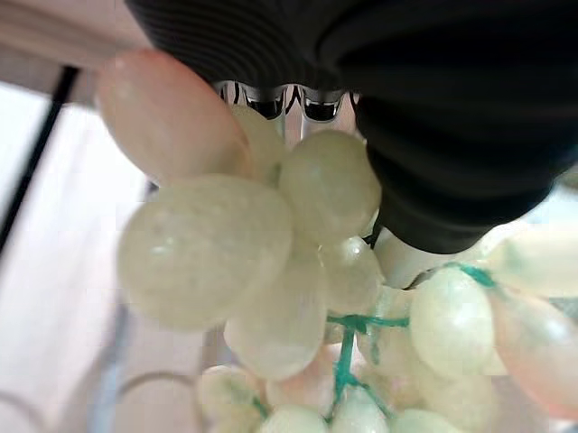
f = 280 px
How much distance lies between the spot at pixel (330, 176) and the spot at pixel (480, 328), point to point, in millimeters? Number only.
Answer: 58
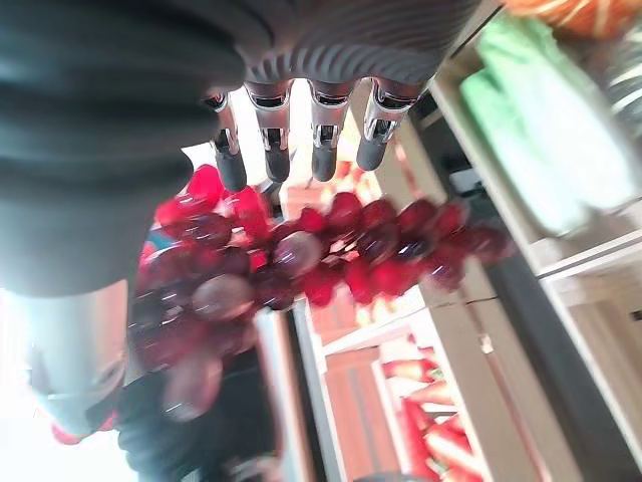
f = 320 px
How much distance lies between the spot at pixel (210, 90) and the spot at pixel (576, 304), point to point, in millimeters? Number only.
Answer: 479
